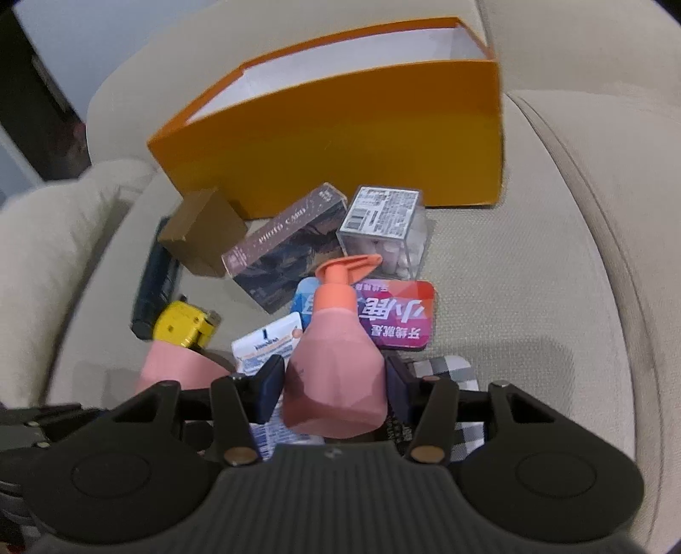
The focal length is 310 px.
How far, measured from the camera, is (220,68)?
461 mm

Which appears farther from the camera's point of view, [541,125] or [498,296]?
[541,125]

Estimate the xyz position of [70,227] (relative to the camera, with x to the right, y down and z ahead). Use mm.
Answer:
(-431, -98, 383)

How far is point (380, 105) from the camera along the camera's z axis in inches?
6.87

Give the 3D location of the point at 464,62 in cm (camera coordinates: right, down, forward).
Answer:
(7.3, -12.6, 13.6)

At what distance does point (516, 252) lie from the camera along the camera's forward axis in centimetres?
20.3

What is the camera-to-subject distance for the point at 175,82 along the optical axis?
489 millimetres

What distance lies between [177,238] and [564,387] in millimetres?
291

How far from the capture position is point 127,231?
436 mm

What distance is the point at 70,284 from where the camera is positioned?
0.385 metres

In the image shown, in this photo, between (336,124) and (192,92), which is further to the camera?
(192,92)

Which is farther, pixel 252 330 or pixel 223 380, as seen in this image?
pixel 252 330

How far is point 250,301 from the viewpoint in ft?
0.809

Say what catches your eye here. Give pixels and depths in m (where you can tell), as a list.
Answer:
- pink pump bottle (336, 367): 0.122 m
- red tin (400, 315): 0.185 m
- white tube (266, 345)

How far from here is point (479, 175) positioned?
0.660 feet

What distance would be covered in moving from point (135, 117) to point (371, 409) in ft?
2.534

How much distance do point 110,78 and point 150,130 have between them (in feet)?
0.715

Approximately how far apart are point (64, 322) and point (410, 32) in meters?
0.632
